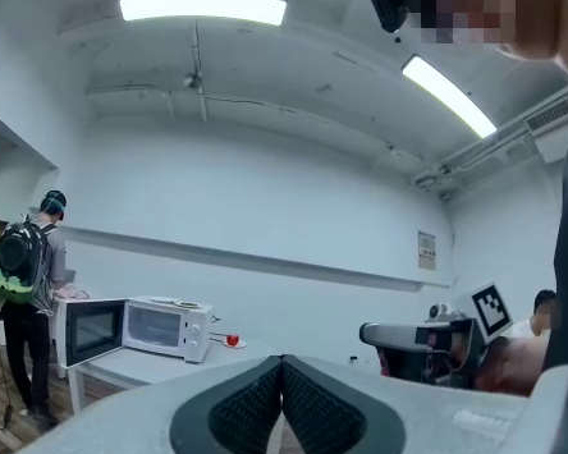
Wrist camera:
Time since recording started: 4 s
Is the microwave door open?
Yes, it's open.

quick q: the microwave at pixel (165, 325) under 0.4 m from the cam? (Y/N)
N

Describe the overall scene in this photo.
The view is of a white-walled room with bright ceiling lights, seen past a pair of dark gripper fingers at the bottom. A table holds a kitchen appliance and a round red item on a plate, and a person with a backpack stands on the left. On the right there is some dark equipment and a black-and-white square marker, with part of another person behind.

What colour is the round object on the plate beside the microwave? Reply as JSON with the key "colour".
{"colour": "red"}

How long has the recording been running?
4 seconds

